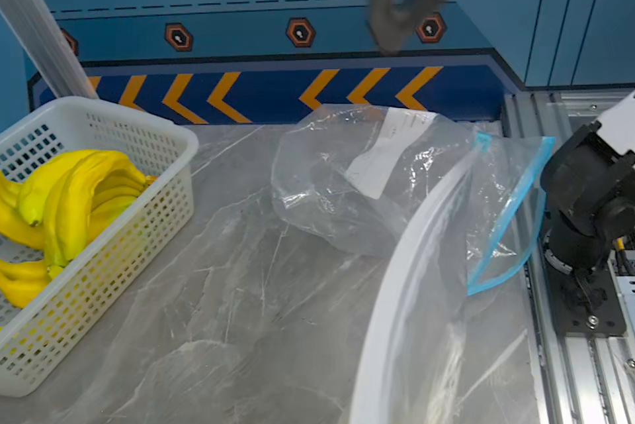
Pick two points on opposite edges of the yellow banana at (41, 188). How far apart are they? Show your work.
Physical size ≈ 9.3 cm
Endpoints: (21, 215), (72, 151)
Size in the image = sqrt((72 - 21)^2 + (215 - 151)^2) = 82 px
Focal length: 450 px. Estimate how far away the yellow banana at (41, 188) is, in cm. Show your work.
Depth = focal length * physical size / size in the image = 450 * 9.3 / 82 = 51.0 cm
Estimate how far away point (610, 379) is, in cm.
43.5
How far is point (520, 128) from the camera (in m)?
0.665
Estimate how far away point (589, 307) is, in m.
0.472
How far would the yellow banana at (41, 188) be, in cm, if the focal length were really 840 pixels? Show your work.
Depth = focal length * physical size / size in the image = 840 * 9.3 / 82 = 95.3 cm
